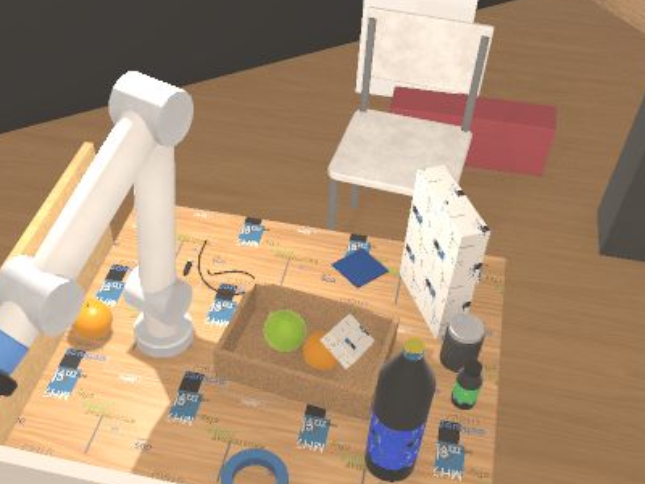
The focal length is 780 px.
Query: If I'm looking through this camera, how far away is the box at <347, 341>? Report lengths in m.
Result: The camera is 1.41 m from the box at <347, 341>.
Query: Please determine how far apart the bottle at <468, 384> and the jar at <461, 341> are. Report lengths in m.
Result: roughly 0.09 m
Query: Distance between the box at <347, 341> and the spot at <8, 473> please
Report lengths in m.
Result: That's roughly 0.68 m.
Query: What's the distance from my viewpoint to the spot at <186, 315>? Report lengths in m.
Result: About 1.51 m from the camera.
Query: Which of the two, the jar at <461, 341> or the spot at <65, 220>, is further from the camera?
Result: That's the jar at <461, 341>.
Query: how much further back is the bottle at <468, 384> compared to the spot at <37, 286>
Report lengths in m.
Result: Approximately 0.31 m.
